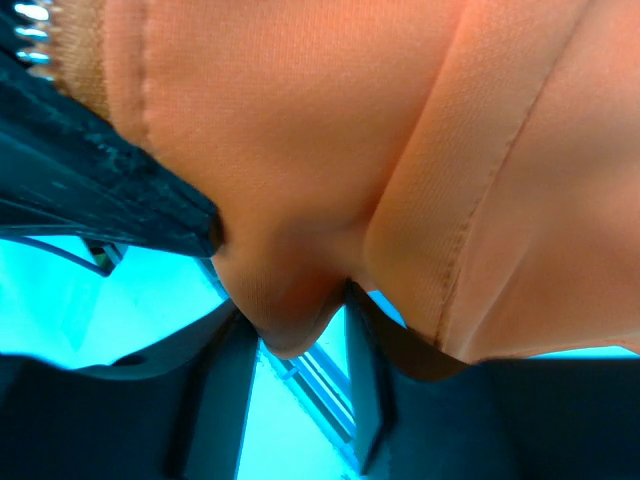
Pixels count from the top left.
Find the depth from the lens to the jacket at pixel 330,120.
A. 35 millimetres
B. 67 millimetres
B
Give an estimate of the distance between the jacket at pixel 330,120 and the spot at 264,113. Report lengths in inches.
0.4 inches
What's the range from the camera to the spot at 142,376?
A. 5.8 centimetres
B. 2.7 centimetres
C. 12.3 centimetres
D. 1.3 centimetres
A
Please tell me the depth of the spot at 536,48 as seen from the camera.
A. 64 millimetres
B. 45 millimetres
A
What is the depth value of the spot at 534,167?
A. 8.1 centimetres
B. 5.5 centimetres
A
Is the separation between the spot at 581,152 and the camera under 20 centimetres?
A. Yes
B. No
A
